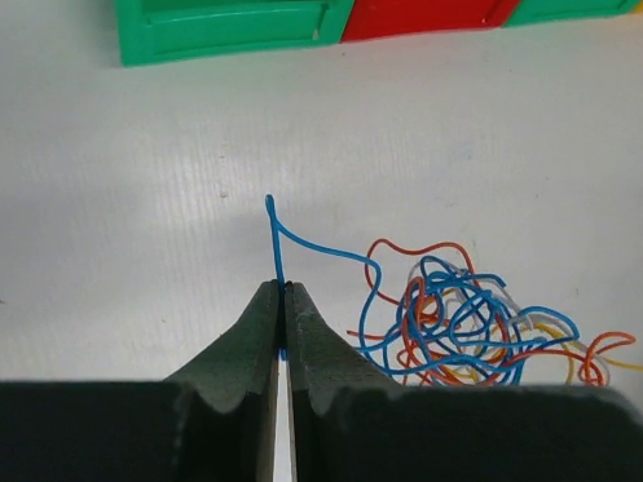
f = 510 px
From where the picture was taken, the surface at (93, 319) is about 0.280 m away.
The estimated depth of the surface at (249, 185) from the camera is 0.307 m.
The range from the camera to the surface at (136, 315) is 0.290 m.
